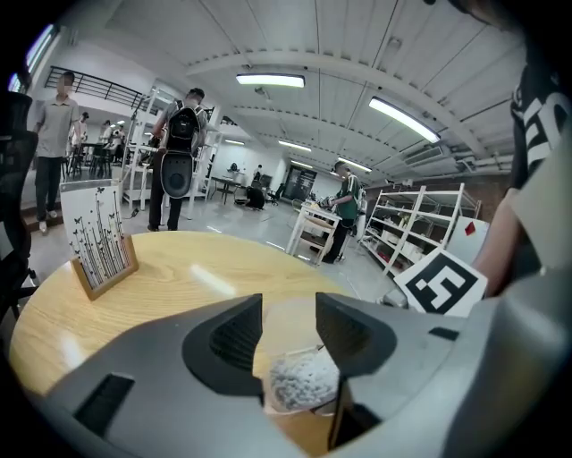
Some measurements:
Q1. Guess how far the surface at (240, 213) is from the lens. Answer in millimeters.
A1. approx. 3208 mm

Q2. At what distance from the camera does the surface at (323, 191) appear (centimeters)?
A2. approx. 478.8 cm

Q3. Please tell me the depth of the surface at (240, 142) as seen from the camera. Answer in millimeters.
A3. approx. 4236 mm

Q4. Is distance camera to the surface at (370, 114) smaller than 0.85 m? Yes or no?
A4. no

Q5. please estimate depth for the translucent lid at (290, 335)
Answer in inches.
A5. approx. 6.7 in

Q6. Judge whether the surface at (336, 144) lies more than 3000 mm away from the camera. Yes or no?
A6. yes

